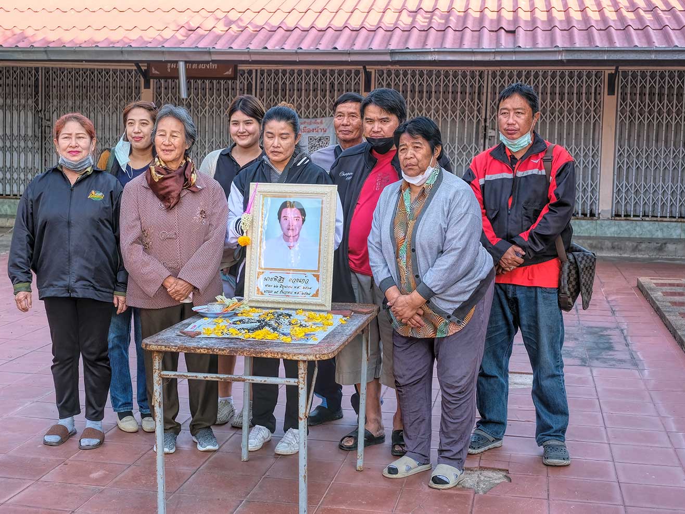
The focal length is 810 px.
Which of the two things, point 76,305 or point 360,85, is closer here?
point 76,305

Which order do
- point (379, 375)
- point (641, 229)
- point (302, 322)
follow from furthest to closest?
point (641, 229)
point (379, 375)
point (302, 322)

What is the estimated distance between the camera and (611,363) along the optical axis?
6.12 metres

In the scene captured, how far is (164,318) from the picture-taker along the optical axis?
4.28 meters

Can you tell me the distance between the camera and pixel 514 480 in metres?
3.96

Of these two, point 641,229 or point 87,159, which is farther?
point 641,229

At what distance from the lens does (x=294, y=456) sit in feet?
14.1

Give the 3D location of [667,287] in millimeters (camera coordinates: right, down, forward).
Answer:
(3476, 323, 8727)

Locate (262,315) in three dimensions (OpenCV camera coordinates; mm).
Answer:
(-384, 279, 3883)

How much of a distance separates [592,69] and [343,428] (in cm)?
787

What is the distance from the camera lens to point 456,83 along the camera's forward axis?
1135 cm

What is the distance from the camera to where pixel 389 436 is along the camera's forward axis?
4612 millimetres

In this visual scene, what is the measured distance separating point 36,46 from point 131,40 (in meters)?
1.24

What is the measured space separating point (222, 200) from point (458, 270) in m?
1.35

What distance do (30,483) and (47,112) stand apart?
9.86m

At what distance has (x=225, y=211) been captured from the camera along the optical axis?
4.31 metres

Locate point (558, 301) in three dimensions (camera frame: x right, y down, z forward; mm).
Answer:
(1110, 230, 4194)

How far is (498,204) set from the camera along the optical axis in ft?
13.8

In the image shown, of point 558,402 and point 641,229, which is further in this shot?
point 641,229

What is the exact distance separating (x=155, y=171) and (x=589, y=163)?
27.3 feet

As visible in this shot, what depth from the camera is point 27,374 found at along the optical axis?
18.4ft

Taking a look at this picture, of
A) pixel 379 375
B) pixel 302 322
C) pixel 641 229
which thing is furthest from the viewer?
pixel 641 229

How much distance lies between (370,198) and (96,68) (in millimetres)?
9228
